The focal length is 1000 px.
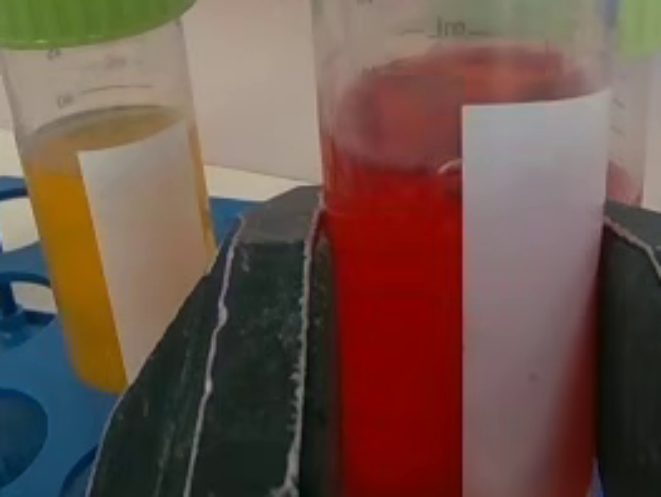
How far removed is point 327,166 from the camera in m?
0.084

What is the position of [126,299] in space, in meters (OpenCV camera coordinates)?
(-0.031, 0.008, 0.158)

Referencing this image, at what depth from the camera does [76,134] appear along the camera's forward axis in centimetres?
14.4

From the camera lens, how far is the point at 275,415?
0.063 meters

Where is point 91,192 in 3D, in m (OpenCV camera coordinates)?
(-0.035, -0.009, 0.149)

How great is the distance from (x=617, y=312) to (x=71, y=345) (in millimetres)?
109

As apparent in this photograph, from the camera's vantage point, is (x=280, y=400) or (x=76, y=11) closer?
(x=280, y=400)

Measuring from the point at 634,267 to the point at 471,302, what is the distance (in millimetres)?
13

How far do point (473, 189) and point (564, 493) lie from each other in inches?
1.24

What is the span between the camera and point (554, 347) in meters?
0.083

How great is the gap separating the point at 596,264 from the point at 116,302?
0.092 m

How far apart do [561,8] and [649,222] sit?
21mm

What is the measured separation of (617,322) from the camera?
82 mm

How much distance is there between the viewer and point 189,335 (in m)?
0.071

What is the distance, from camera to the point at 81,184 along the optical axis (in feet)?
0.486

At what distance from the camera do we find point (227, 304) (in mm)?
73

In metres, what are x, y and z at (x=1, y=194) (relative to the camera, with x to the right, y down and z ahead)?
(-0.072, -0.012, 0.222)

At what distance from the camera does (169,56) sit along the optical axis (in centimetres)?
14.6
